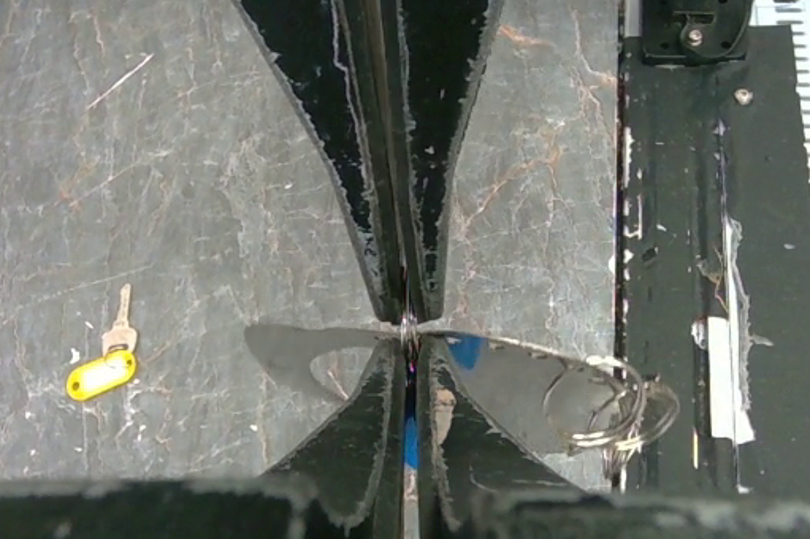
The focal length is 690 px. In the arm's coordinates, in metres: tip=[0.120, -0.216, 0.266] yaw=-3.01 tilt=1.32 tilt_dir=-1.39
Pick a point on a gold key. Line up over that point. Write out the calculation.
Gold key: at (118, 340)
Spot straight below the gripper: (412, 352)
Offset right in the image ~ -0.249 m
Offset up in the image ~ 0.103 m
Image right, in the arm's axes = (cos(yaw), sin(yaw)) = (cos(-3.01), sin(-3.01)) = (-0.991, -0.131)
Image up, in the arm's axes = (-sin(yaw), cos(yaw)) = (0.131, -0.991)
Move = offset right * image right + offset up * image up = -0.249 * (-0.991, -0.131) + 0.103 * (0.131, -0.991) = (0.260, -0.069) m
New position = tip + move = (0.120, -0.216) + (0.260, -0.069) = (0.380, -0.285) m
Distance to move = sqrt(0.260**2 + (-0.069)**2) = 0.269 m
Lined up before moving (within 0.02 m)? 0.269 >= 0.02, so no
